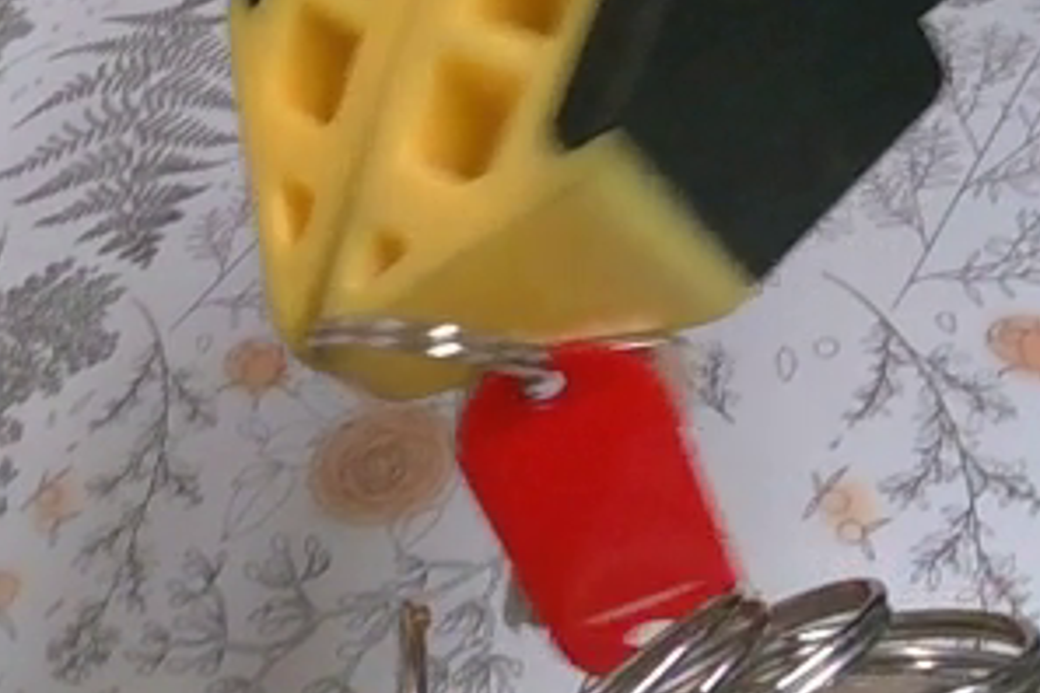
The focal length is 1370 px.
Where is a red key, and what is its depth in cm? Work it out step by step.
Pixel: (586, 481)
Endpoints: (507, 545), (689, 454)
Size in pixels = √((689 - 507)² + (545 - 454)²) = 203 px
Physical size ≈ 1.9 cm
Distance from the camera = focal length · physical size / size in pixels = 1370 · 1.9 / 203 = 12.8 cm
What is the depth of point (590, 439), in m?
0.127
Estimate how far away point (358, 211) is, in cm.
12.5
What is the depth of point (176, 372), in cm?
39.4
